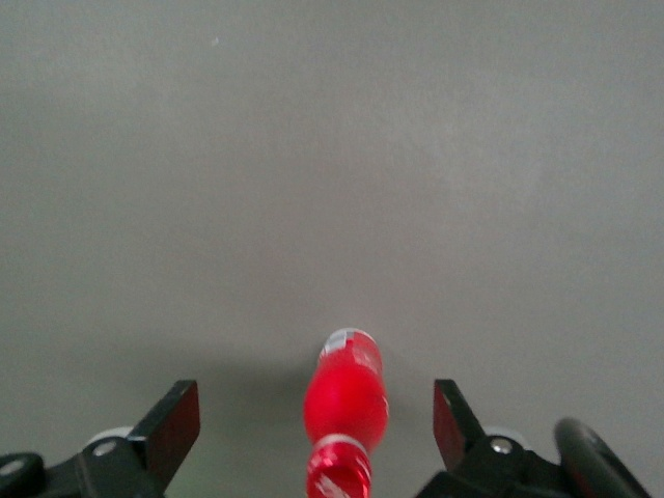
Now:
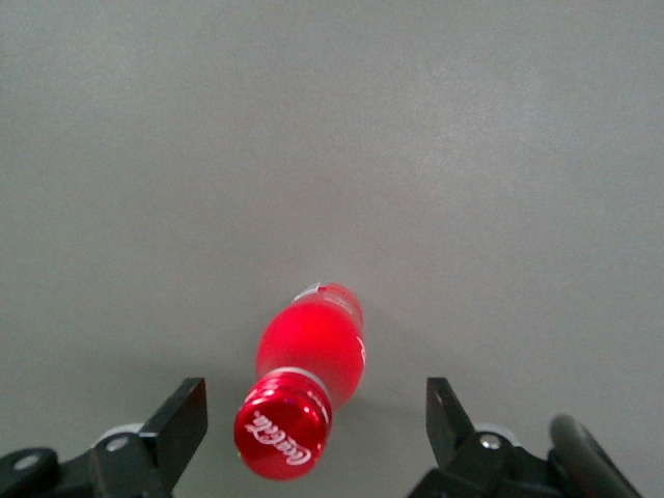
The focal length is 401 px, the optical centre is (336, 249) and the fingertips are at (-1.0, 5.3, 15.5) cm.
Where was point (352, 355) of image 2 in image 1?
[379, 411]
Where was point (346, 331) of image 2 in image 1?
[373, 391]
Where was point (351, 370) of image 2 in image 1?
[377, 425]
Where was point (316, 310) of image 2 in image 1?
[350, 375]
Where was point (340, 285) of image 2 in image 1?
[363, 335]
